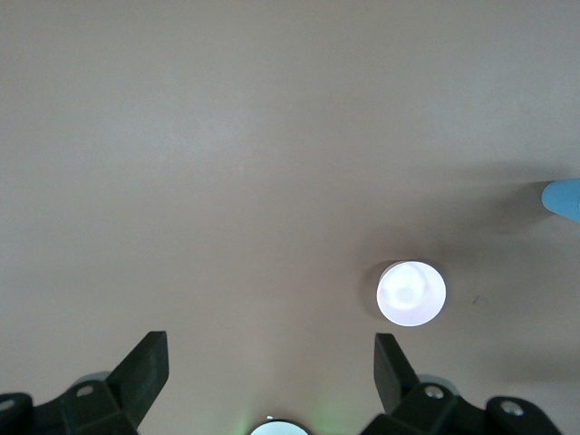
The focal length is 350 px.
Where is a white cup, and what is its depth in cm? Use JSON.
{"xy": [410, 293], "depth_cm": 64.8}
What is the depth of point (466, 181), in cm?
61.3
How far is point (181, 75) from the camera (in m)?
0.601
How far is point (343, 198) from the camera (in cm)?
62.7
